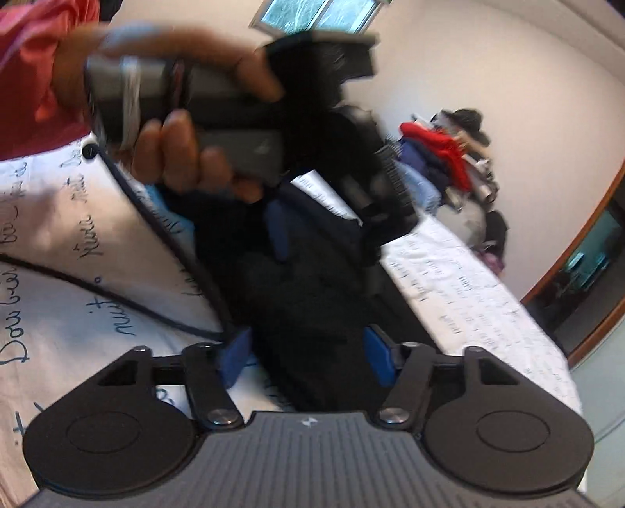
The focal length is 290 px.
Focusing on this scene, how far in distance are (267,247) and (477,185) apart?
93.08 inches

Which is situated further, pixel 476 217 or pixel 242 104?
pixel 476 217

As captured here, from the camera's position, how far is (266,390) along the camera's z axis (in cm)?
16.0

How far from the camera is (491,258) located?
6.882ft

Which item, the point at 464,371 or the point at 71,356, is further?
the point at 71,356

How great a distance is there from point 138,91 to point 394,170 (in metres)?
0.146

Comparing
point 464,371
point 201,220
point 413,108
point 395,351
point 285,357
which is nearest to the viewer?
point 464,371

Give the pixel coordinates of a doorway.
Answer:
(586, 266)

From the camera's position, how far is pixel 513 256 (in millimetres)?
2198

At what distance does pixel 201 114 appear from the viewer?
0.442 ft

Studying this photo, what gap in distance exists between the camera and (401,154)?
204.6 cm

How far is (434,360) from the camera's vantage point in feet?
0.276

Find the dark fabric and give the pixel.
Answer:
(312, 296)

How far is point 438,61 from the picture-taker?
2.347 m

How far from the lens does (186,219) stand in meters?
0.233

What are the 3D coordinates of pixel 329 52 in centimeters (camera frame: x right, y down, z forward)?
(1.1, -13.0, 14.6)

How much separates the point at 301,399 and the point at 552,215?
280.5 cm

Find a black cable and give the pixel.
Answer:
(120, 297)

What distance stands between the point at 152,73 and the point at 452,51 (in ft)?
11.146

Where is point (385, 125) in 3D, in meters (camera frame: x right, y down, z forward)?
(0.822, -1.537, 2.920)
